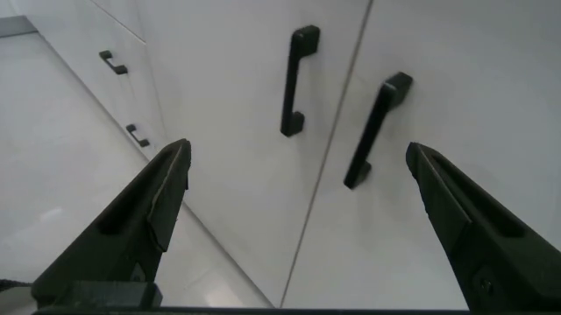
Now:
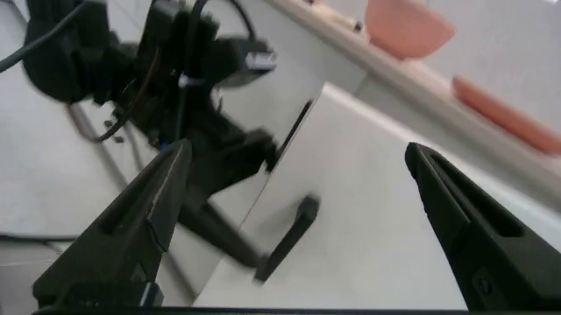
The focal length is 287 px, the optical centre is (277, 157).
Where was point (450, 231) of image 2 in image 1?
on the gripper
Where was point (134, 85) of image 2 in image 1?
out of view
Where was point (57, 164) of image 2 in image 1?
[109, 181]
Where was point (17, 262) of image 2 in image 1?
hidden
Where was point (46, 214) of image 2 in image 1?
hidden
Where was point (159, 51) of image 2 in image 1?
out of view
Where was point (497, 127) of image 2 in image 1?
out of view
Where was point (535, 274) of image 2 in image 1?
on the gripper
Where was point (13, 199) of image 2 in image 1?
[78, 226]
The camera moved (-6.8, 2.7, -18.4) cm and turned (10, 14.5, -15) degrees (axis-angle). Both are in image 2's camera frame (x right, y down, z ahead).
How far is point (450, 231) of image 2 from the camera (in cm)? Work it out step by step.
Match in image 1: it moves with the camera, so can't triangulate
Depth by eye: about 9.0 cm
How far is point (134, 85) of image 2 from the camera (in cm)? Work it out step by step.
Match in image 1: out of view, so can't triangulate
Depth by eye: about 23.9 cm
